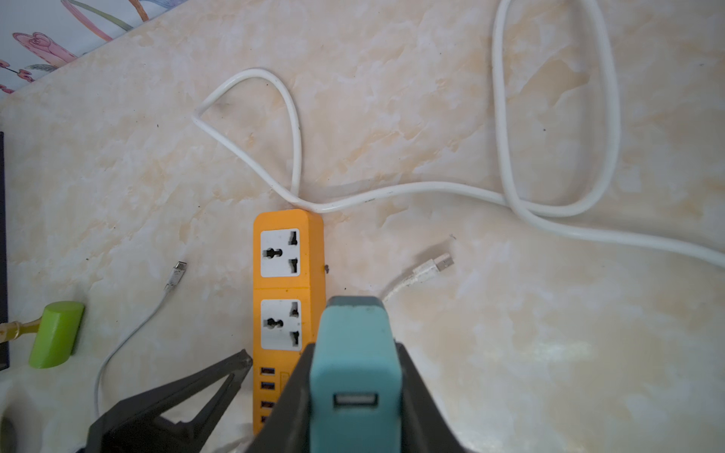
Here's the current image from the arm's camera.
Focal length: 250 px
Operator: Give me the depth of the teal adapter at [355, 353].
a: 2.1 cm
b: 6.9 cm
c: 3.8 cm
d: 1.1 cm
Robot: b: 6.9 cm
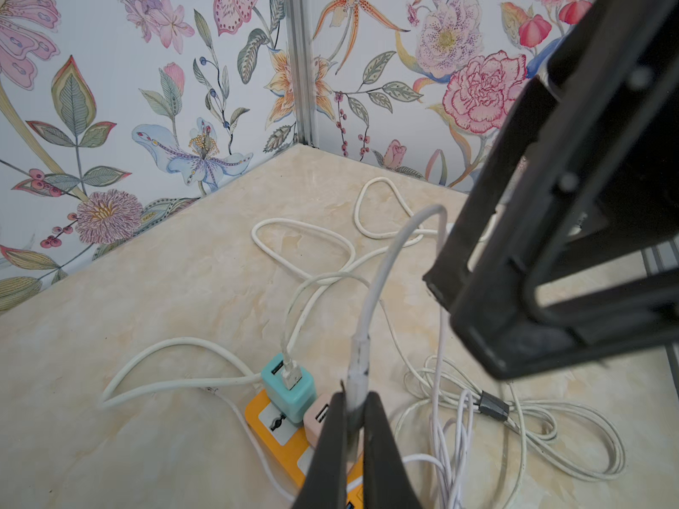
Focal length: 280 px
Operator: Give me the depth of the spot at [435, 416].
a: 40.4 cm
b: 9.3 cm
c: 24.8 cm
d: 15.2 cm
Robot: c: 24.8 cm
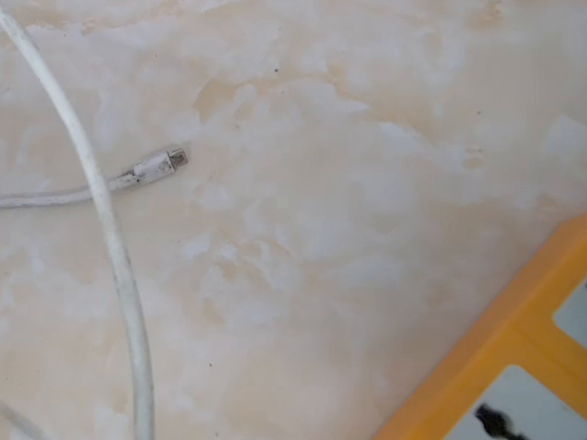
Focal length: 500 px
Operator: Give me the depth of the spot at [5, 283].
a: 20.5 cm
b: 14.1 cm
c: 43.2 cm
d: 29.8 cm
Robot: a: 20.5 cm
